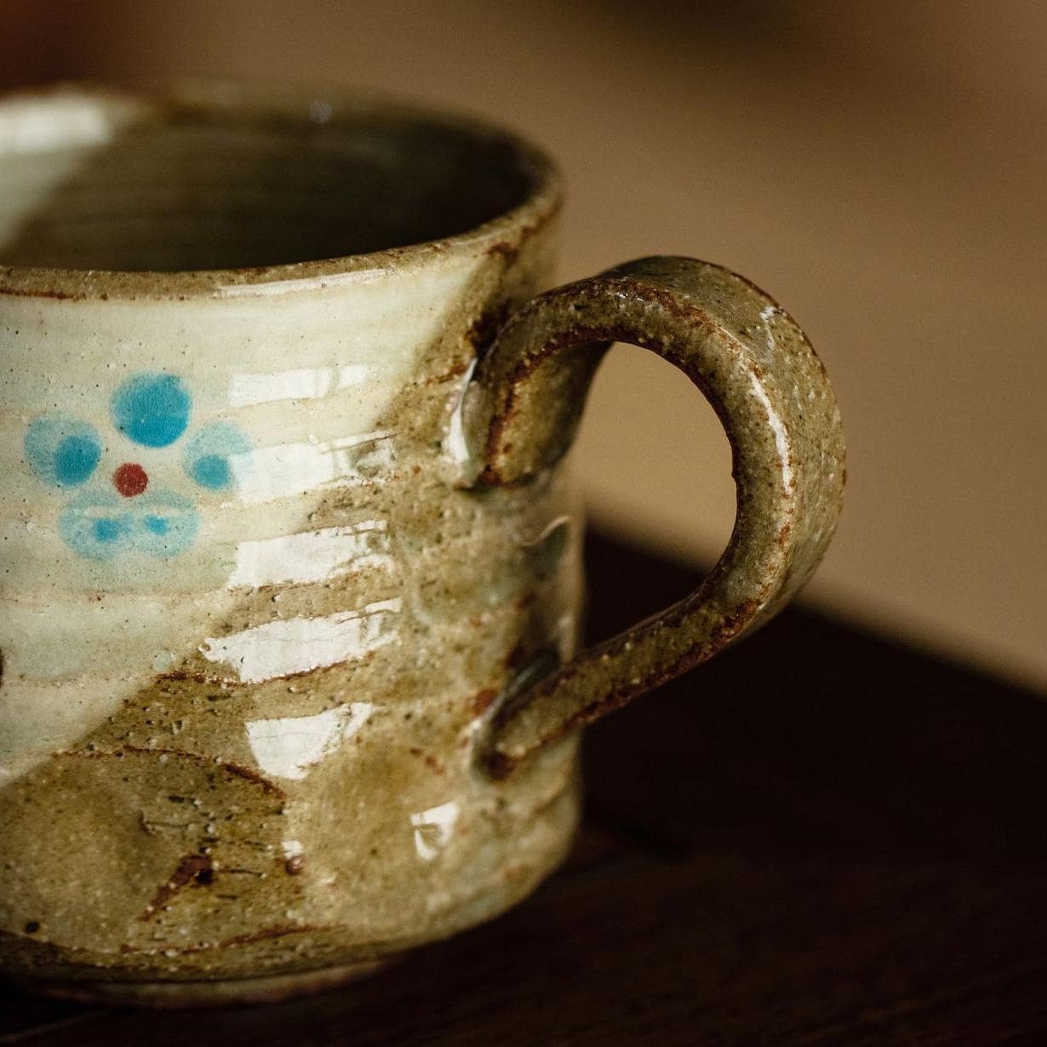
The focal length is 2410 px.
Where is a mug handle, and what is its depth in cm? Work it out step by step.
Pixel: (752, 420)
Endpoints: (618, 705), (697, 260)
Span in pixels = sqrt((697 - 618)^2 + (705 - 260)^2) = 452 px
Real span ≈ 5.2 cm
Depth = focal length * real span / span in pixels = 2410 * 5.2 / 452 = 27.7 cm
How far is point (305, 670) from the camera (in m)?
0.277
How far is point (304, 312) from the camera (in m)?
0.268
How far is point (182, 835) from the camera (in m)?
0.279
